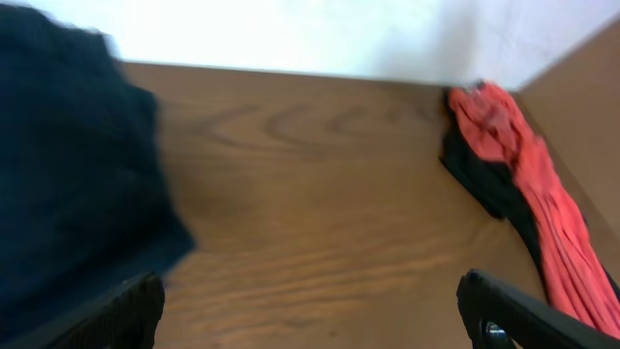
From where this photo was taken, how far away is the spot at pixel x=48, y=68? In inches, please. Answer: 9.1 inches or so.
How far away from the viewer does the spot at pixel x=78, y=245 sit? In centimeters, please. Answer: I'd say 17.8 centimeters.
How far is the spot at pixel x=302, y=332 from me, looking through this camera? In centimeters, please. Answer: It's 32.5 centimeters away.
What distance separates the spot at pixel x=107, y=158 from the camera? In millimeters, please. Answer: Depth: 233 millimeters.
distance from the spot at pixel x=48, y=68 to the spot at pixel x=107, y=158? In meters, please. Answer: Straight line: 0.079 meters.
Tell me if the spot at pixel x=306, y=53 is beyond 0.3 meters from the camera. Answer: Yes
